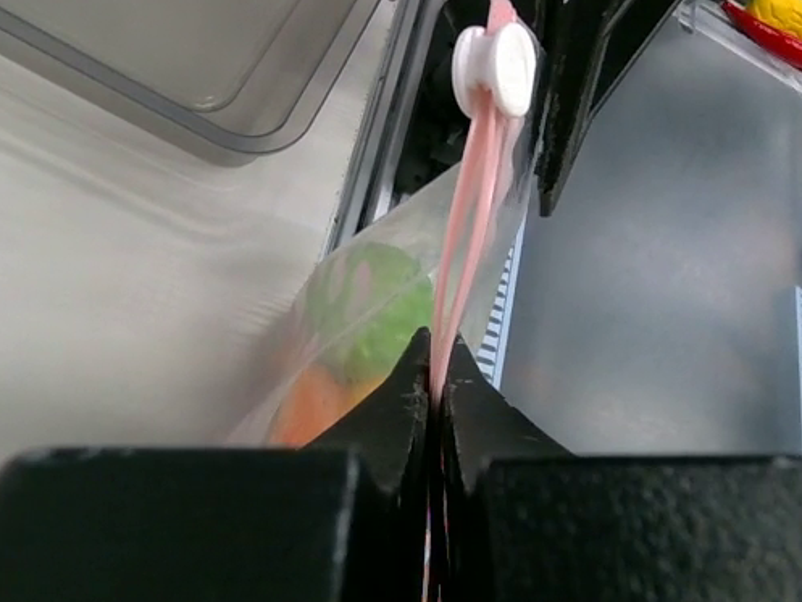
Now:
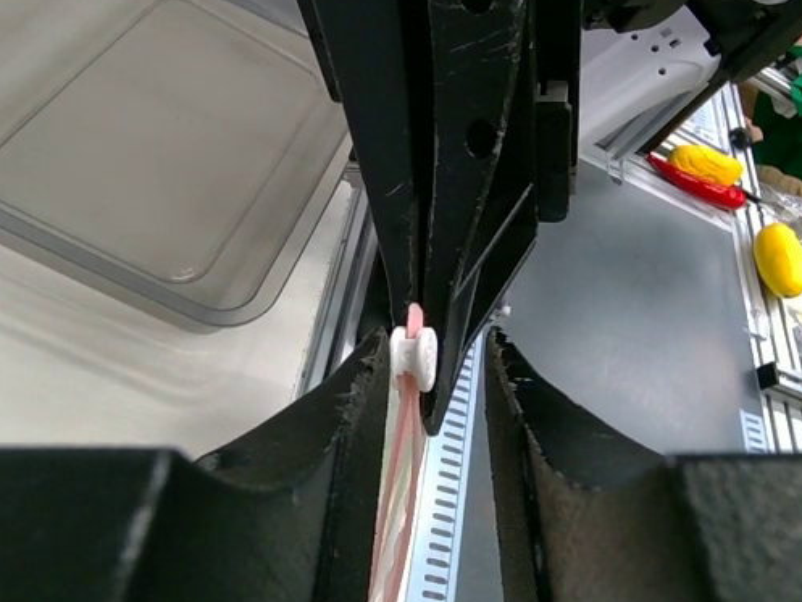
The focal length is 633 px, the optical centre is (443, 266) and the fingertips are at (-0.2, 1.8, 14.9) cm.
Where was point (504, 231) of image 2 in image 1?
out of view
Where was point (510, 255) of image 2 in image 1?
[647, 18]
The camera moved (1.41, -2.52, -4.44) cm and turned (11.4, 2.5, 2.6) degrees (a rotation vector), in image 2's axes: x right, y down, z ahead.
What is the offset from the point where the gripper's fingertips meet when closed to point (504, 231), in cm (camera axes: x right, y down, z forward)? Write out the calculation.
Match in image 1: out of view, so can't triangulate
Estimated depth ≈ 18.4 cm
Right of the camera = (x - centre x) × depth / focal length = (504 - 443) × 18.4 / 633 = 1.8 cm
Down from the camera = (y - centre y) × depth / focal length = (231 - 266) × 18.4 / 633 = -1.0 cm
Offset = (right, down, depth) - fingertips = (1.8, -1.0, 18.4) - (-0.2, 1.8, 14.9) = (2.0, -2.8, 3.5) cm
Between the fingers? no
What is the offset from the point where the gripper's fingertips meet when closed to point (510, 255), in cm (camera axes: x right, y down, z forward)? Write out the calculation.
Match in image 1: (647, 18)
Lens distortion: small
With the camera's turn undone = (647, 18) rotated by (-11.4, -2.5, -2.6) degrees = (599, 149)
Parallax in y = 149 - 255 = -106 px
Pixels from centre = 149 - 266 = -117 px
Depth = (focal length × move down - pixels from centre × move ahead) / parallax = (633 × (-2.52) - (-117) × (-4.44)) / (-106) = (-1595.16 - 519.48) / (-106) = -2114.64 / (-106) = 19.9 cm
Right of the camera = (x - centre x) × depth / focal length = (510 - 443) × 19.9 / 633 = 2.1 cm
Down from the camera = (y - centre y) × depth / focal length = (255 - 266) × 19.9 / 633 = -0.3 cm
Offset = (right, down, depth) - fingertips = (2.1, -0.3, 19.9) - (-0.2, 1.8, 14.9) = (2.3, -2.1, 5.0) cm
Between the fingers? no
